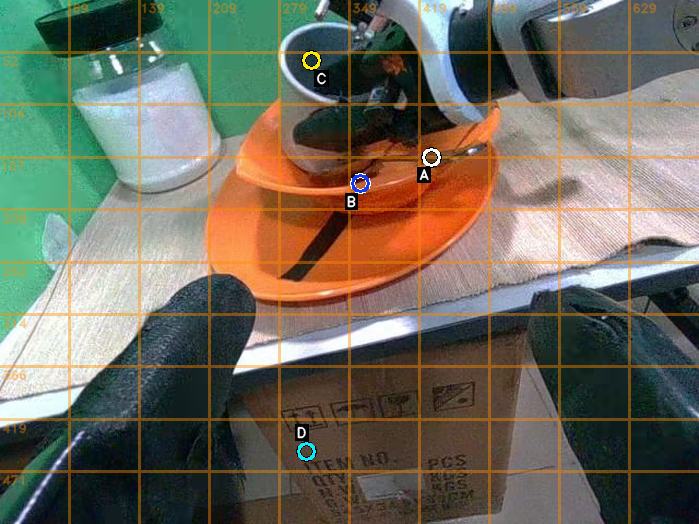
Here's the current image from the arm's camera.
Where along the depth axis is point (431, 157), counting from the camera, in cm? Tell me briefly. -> About 26.3 cm.
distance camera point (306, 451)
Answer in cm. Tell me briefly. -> The camera is 58.2 cm from point (306, 451).
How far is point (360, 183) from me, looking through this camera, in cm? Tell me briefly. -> Looks like 27.3 cm.
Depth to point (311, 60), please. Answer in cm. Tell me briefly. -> I'd estimate 31.5 cm.
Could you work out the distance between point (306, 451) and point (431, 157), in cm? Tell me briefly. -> About 45.6 cm apart.
